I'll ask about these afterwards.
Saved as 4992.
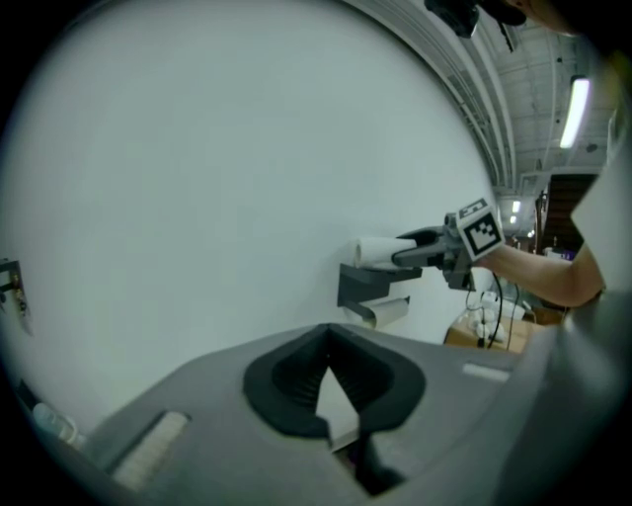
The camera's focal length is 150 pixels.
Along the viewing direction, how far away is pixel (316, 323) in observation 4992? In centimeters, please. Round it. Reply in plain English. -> Roughly 27 cm.
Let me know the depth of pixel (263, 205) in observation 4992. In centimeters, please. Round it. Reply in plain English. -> It's roughly 21 cm from the lens.
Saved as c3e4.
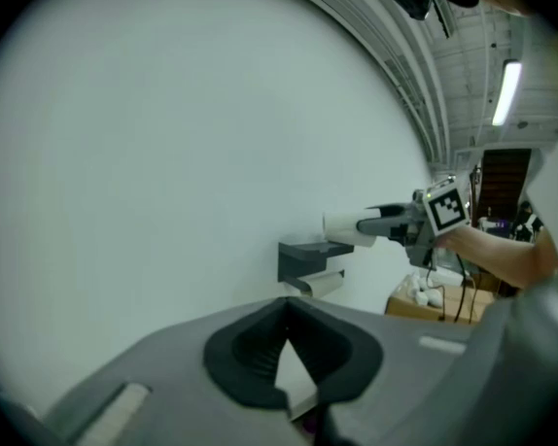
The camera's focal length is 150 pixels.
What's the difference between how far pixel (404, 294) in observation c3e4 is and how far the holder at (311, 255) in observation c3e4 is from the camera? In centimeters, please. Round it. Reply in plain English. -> That's about 49 cm.
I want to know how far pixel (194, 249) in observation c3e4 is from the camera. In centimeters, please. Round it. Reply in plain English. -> The depth is 22 cm.
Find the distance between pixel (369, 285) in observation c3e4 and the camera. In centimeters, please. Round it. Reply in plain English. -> Roughly 57 cm.
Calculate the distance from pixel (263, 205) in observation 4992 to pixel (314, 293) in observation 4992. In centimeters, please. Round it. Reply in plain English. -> About 17 cm, straight-line.
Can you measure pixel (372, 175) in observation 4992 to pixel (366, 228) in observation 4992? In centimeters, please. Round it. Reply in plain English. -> approx 12 cm
